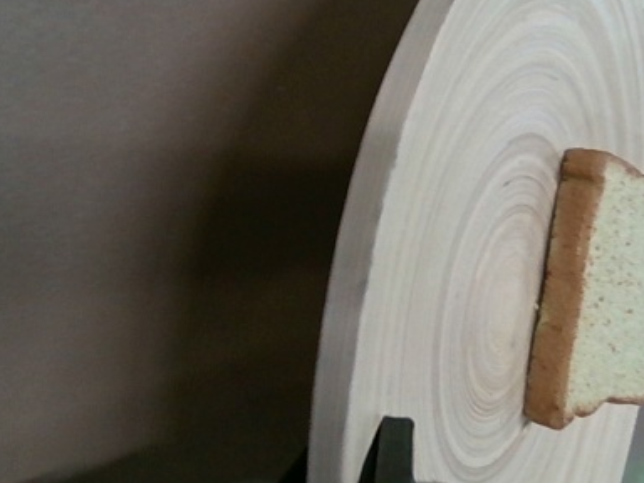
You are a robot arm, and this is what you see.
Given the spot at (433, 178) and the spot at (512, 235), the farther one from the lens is the spot at (512, 235).
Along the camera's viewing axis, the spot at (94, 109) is 133mm out.
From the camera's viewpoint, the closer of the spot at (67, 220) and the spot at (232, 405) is the spot at (67, 220).
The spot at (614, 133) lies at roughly 259mm from the camera.
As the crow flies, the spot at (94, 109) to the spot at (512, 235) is 144mm.
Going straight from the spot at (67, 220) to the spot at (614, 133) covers 217mm.
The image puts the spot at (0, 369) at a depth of 129mm.
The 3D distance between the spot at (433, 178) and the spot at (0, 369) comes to 106mm.
